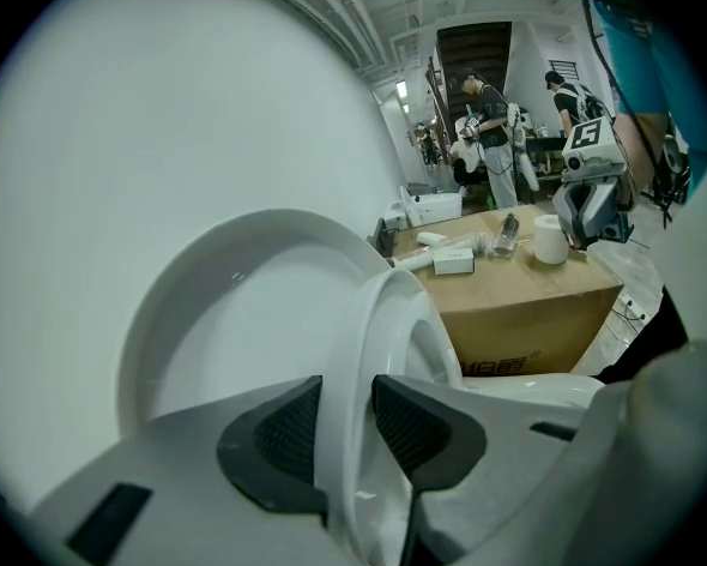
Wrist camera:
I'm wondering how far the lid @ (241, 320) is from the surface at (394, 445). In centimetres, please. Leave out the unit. 11.7
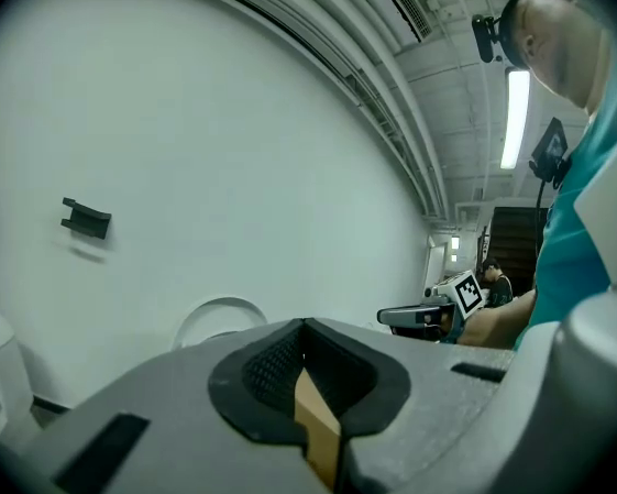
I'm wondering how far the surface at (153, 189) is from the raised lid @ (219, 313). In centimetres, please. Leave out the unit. 51.2
